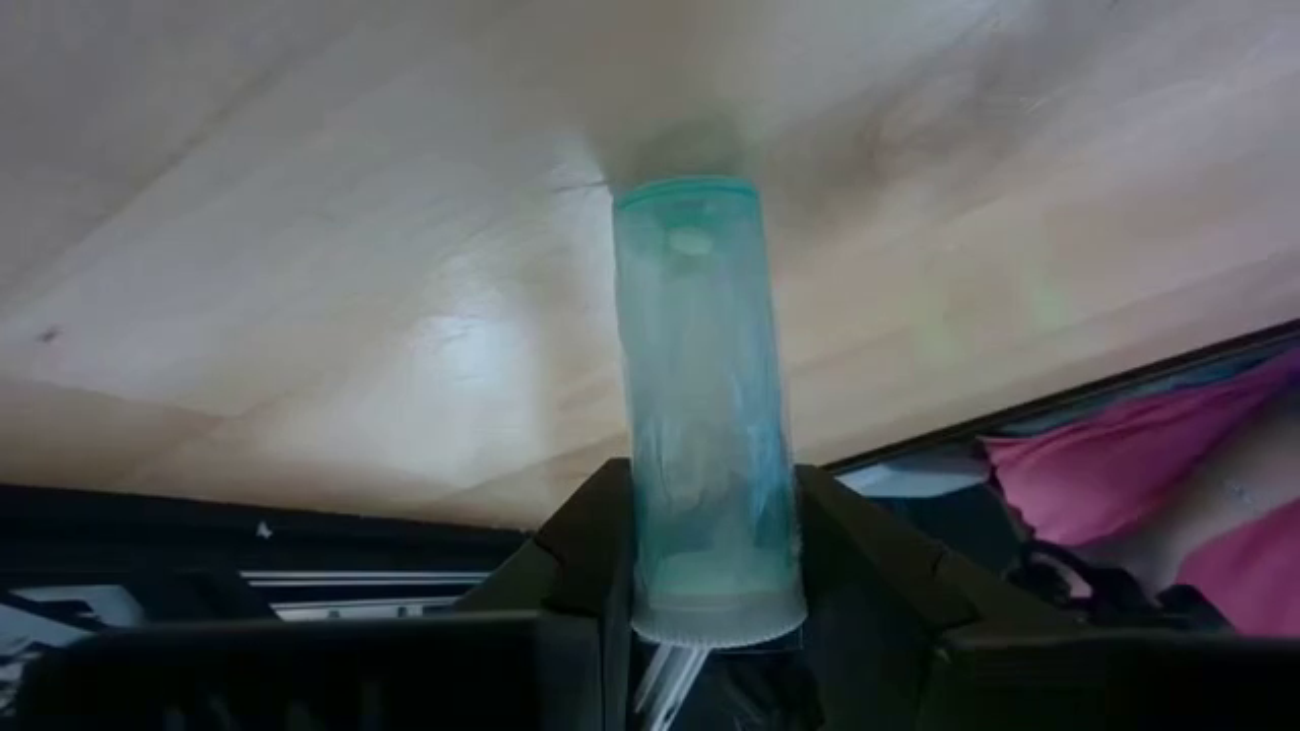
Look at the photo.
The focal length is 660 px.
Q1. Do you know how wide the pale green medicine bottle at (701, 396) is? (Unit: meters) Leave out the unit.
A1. 0.021

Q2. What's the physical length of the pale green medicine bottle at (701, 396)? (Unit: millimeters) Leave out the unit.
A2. 64

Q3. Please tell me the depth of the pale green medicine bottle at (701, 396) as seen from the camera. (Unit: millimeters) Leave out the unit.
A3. 88

